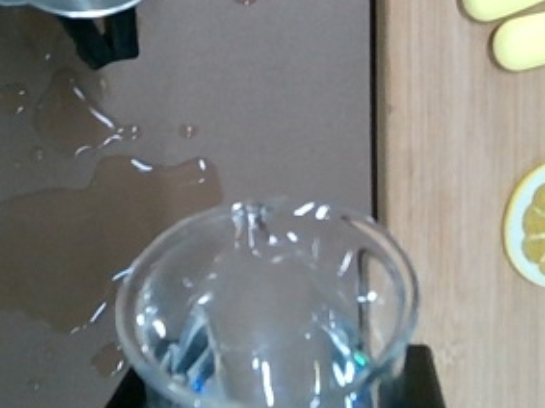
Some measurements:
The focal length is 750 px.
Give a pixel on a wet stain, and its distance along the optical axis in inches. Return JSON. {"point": [87, 235], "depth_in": 12.3}
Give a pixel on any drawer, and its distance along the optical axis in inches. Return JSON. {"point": null, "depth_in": null}
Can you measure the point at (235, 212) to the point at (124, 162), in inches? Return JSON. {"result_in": 6.4}
